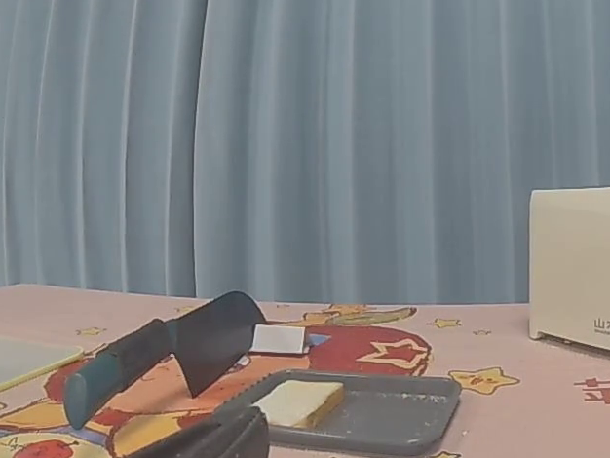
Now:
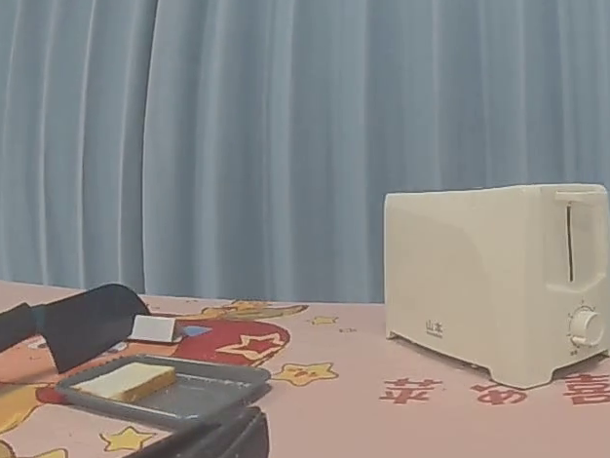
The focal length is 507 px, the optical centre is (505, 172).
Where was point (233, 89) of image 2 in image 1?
[289, 86]
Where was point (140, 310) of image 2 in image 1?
[258, 319]
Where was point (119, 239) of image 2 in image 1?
[166, 241]
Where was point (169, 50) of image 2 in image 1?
[220, 46]
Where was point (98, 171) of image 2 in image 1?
[143, 170]
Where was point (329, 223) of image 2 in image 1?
[394, 224]
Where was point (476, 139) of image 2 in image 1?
[544, 138]
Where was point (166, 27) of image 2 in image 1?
[217, 23]
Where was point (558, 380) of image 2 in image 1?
out of view
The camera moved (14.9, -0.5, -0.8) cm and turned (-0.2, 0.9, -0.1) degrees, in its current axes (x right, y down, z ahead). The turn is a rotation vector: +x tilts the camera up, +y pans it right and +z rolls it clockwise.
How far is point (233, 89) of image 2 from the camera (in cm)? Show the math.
Match in image 1: (289, 86)
Lens distortion: too large to triangulate
Depth ≈ 125.5 cm
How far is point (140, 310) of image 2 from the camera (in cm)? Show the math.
Match in image 1: (258, 319)
Lens distortion: too large to triangulate
Depth ≈ 48.3 cm
